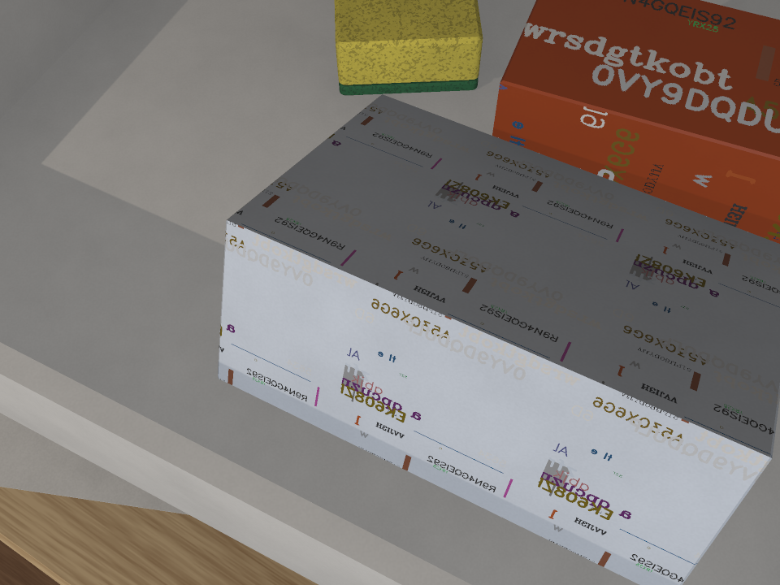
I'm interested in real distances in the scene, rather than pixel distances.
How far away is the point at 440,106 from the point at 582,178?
0.388 ft

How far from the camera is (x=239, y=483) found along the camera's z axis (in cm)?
23.2

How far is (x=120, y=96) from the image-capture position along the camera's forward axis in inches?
15.72

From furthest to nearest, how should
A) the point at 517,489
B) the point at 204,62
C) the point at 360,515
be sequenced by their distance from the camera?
the point at 204,62 → the point at 360,515 → the point at 517,489

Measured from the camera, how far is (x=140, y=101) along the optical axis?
39.7 centimetres

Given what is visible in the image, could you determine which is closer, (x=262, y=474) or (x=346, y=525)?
(x=346, y=525)

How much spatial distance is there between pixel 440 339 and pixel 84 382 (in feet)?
0.54

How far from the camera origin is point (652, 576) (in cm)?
24.4

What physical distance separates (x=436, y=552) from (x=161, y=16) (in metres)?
0.30

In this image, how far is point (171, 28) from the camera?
422 mm

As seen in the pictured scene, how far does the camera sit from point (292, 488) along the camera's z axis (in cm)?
30.4

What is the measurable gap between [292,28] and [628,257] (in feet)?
0.77

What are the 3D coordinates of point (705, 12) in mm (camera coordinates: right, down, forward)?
(116, -103, 310)

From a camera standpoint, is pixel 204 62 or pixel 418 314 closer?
pixel 418 314

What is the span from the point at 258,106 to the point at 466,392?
21.3 cm

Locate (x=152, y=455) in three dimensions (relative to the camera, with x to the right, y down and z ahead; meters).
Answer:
(-0.067, 0.046, 0.238)

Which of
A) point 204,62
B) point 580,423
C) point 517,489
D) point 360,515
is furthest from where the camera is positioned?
point 204,62

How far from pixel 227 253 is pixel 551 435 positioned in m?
0.11

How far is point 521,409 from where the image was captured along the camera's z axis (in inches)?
9.11

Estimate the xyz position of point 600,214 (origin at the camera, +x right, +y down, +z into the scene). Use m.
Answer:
(0.069, -0.026, 0.278)

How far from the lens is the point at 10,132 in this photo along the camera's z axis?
389 millimetres

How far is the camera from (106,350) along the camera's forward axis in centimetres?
33.3
